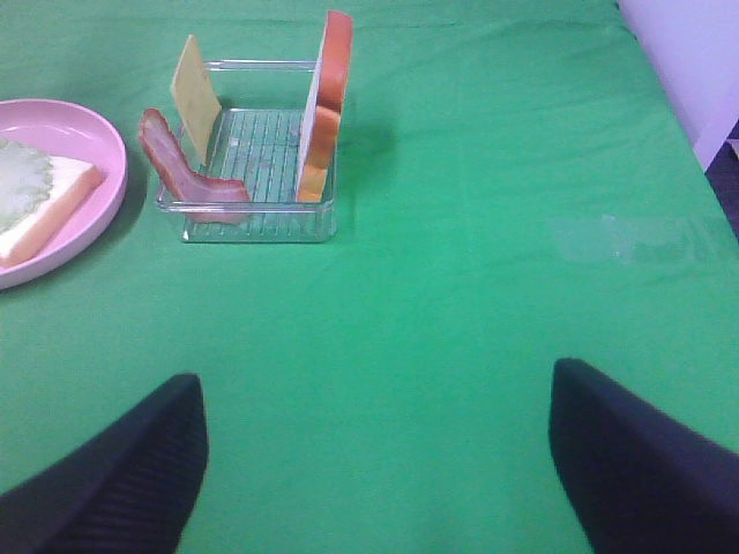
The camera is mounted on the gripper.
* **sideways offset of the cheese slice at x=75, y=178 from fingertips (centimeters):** left: 23.1
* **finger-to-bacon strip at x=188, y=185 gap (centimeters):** 38.5
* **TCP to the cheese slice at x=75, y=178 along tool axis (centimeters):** 36.8
